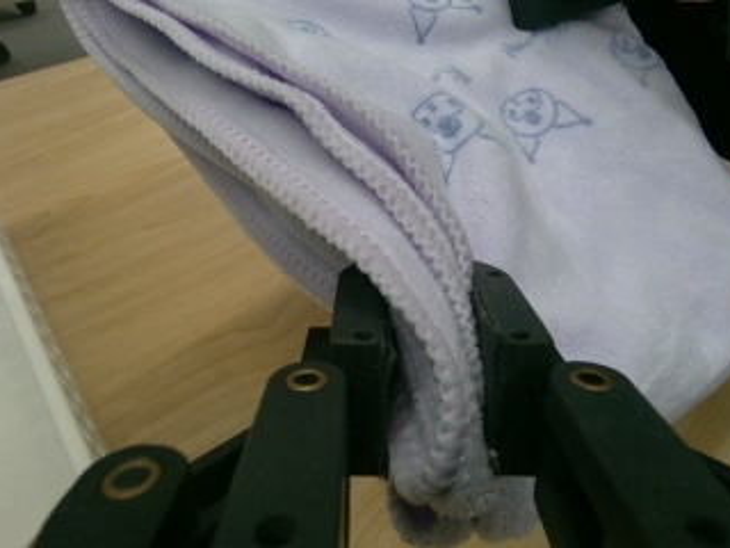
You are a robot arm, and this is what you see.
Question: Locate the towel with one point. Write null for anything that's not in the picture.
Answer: (x=617, y=195)

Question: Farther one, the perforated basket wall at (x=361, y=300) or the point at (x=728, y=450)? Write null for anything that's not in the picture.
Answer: null

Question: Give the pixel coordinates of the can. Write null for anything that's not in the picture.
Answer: null

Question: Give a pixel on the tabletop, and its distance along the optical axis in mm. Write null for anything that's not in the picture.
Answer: (x=149, y=284), 280 millimeters

